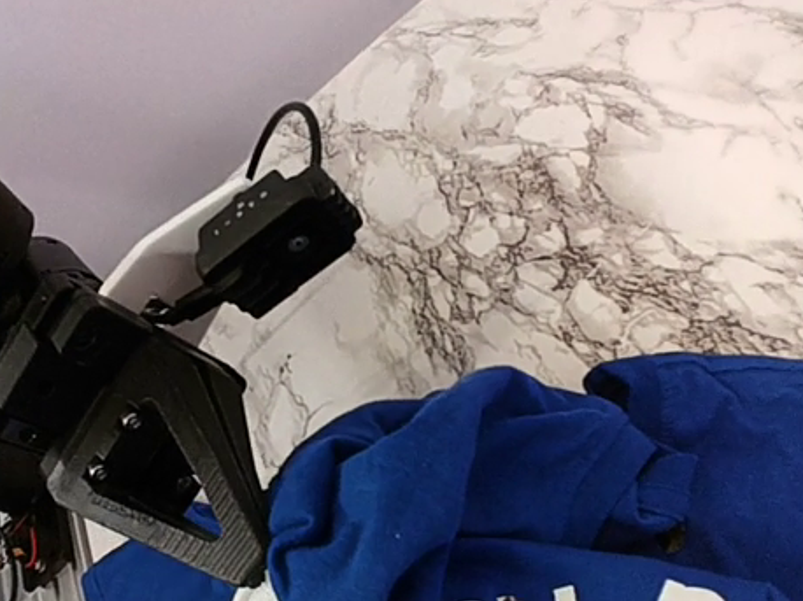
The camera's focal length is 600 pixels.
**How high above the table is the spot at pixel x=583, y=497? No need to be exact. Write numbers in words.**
Fifty-one millimetres

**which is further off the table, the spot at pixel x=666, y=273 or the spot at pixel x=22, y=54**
The spot at pixel x=22, y=54

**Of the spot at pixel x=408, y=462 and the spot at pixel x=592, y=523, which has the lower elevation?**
The spot at pixel x=592, y=523

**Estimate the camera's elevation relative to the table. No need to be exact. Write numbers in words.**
Two hundred sixty-seven millimetres

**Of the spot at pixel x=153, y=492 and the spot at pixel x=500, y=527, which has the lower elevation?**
The spot at pixel x=500, y=527

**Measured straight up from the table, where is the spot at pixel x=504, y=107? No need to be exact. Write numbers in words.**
Zero millimetres

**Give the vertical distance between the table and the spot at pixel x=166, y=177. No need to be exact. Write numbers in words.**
Seventeen millimetres

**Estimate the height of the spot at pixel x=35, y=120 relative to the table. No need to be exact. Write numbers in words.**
One hundred sixty-eight millimetres

